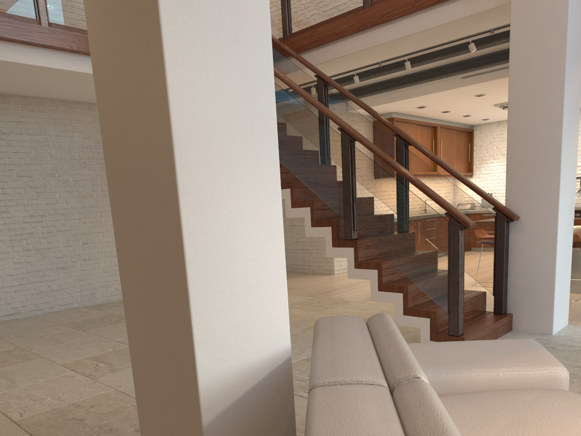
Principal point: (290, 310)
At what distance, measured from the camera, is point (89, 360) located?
14.7 feet

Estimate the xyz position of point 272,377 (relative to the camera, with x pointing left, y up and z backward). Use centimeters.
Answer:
(7, -25, -188)

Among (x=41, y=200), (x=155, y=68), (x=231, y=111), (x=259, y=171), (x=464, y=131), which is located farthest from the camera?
(x=464, y=131)

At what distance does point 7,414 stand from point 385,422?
3054mm

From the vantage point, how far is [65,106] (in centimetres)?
679

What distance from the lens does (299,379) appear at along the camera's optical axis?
3.65 meters

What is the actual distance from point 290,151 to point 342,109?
3.31 feet

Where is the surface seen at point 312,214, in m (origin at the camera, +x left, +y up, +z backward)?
(-0.21, 0.91, -4.72)

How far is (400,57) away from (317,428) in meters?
6.37

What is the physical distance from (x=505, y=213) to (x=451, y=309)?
113 centimetres

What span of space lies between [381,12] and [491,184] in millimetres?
7155

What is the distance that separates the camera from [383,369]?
1609mm

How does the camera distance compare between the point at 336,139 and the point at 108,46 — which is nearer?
the point at 108,46

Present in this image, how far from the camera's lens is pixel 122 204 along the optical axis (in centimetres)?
175

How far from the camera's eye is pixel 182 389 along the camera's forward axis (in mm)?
1703

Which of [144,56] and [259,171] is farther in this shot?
[259,171]

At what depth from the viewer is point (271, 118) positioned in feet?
5.72

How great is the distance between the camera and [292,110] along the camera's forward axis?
4718mm

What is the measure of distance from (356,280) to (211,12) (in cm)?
673

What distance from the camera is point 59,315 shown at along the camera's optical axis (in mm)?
6670

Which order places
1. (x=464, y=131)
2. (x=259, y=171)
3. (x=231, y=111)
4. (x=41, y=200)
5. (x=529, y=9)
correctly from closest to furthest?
(x=231, y=111), (x=259, y=171), (x=529, y=9), (x=41, y=200), (x=464, y=131)

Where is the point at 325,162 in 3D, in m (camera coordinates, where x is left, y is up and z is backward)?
(-0.32, 1.37, -4.56)

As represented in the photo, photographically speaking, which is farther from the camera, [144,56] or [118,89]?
[118,89]
